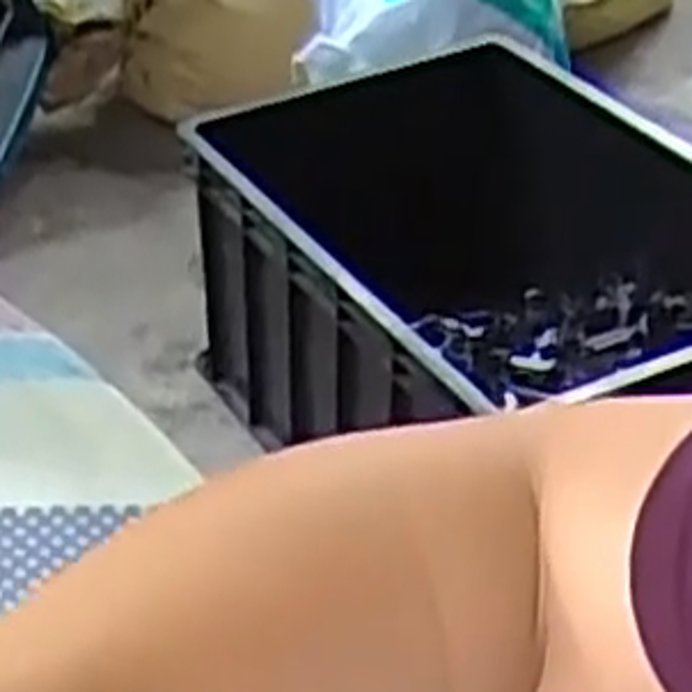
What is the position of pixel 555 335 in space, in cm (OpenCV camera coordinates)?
(20.7, -0.8, 156.2)

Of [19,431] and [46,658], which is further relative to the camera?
[19,431]

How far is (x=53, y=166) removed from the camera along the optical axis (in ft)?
7.665

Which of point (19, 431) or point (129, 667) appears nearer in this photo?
point (129, 667)

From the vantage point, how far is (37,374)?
1.516 ft

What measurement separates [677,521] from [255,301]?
137.2cm

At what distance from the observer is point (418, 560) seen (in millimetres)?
303

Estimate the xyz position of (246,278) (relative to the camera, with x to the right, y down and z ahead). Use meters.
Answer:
(-0.108, -0.072, 1.657)

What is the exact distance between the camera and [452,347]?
1.594 meters

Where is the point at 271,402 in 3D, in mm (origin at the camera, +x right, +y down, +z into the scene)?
(-84, 63, 1715)

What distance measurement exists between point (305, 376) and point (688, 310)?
0.380 m

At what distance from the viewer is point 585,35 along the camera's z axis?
2.441 meters

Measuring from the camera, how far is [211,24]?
2352mm

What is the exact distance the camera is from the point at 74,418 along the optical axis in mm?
445

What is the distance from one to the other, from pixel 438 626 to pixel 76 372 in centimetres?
20.3

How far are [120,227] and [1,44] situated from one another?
0.488 meters

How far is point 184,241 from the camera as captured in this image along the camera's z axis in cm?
205.4

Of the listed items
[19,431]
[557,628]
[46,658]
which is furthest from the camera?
[19,431]

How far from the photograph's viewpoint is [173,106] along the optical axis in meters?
2.427

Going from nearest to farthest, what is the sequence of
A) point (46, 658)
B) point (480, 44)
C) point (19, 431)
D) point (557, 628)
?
1. point (46, 658)
2. point (557, 628)
3. point (19, 431)
4. point (480, 44)

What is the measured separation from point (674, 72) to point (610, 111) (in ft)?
2.866

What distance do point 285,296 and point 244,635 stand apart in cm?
128.6

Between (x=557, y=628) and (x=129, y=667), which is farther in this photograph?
(x=557, y=628)
